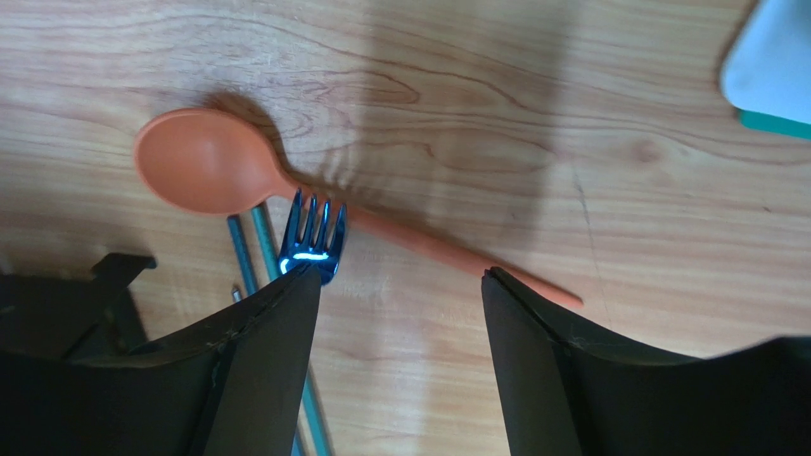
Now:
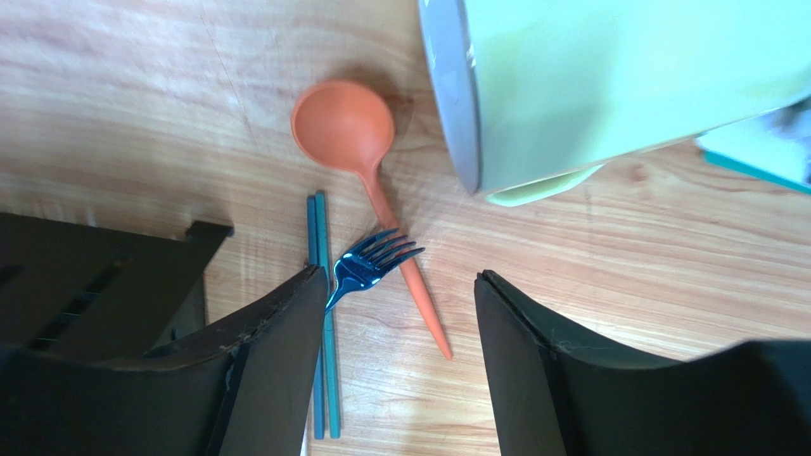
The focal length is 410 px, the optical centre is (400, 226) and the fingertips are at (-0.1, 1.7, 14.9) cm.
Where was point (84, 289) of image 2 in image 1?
out of view
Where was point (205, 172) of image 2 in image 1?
[106, 197]
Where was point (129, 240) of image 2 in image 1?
[14, 284]
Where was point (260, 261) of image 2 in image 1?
[195, 293]
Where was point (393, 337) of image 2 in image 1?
[364, 369]
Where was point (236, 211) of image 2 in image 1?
[154, 239]
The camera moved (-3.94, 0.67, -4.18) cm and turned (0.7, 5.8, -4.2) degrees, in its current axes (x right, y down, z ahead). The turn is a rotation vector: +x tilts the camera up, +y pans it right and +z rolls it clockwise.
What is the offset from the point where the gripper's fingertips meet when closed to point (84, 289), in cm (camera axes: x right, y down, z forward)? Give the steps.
In image 1: out of view, so can't triangulate
Estimated depth ≈ 16.0 cm
Right of the camera ≈ -12.5 cm
Down from the camera ≈ 2.5 cm
From the fingertips = (right, down, depth) − fingertips = (-12.5, 2.5, 16.0) − (-0.1, 1.7, 14.9) = (-12.4, 0.8, 1.1) cm
Between the fingers? no
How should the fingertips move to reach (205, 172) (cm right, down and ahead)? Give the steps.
In image 1: (106, 197)
Lens distortion: small
Corrected for the turn = (106, 197) rotated by (-0.7, -5.8, 4.2) degrees = (42, 175)
Disparity in x = 42 − 205 = -163 px
Pixels from centre = 42 − 400 = -358 px
Depth = (focal length × move right − pixels from centre × move ahead) / disparity = (410 × (-3.94) − (-358) × (-4.18)) / (-163) = (-1615.4 − 1496.44) / (-163) = -3111.84 / (-163) = 19.1 cm
Right of the camera = (x − centre x) × depth / focal length = (205 − 400) × 19.1 / 410 = -9.1 cm
Down from the camera = (y − centre y) × depth / focal length = (172 − 226) × 19.1 / 410 = -2.5 cm
From the fingertips = (right, down, depth) − fingertips = (-9.1, -2.5, 19.1) − (-0.1, 1.7, 14.9) = (-9.0, -4.2, 4.2) cm
Between the fingers? no
